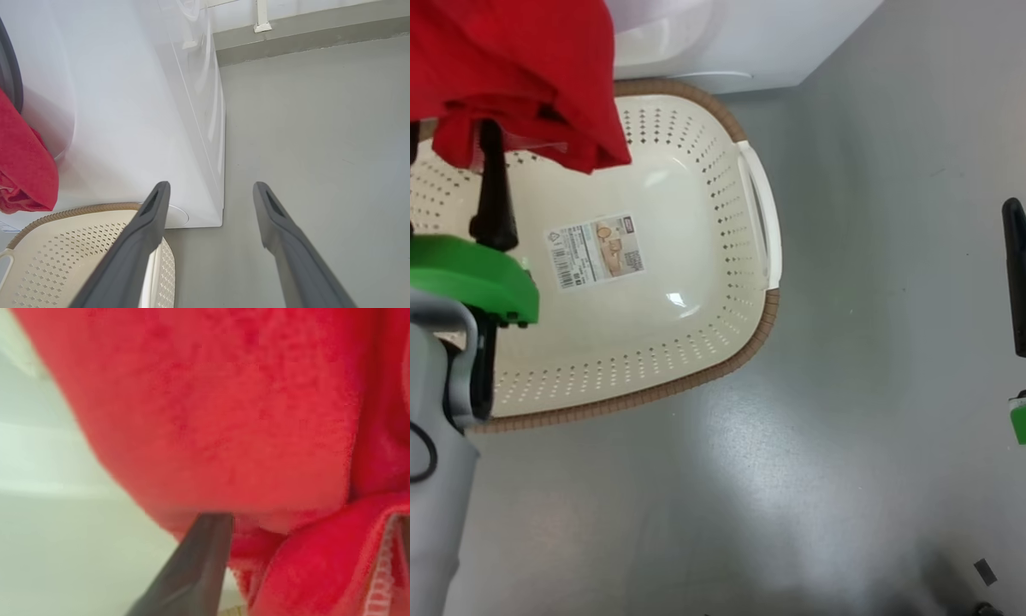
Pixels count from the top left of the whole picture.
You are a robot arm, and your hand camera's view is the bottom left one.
Going by depth from the camera, is the spot at (62,564) the nearer one relative to the spot at (60,502)?
=> no
So how far away from us is the spot at (66,495) in this picture?
=> 17.8 cm
What's the camera depth reading for the spot at (17,564)?
=> 22.1 cm
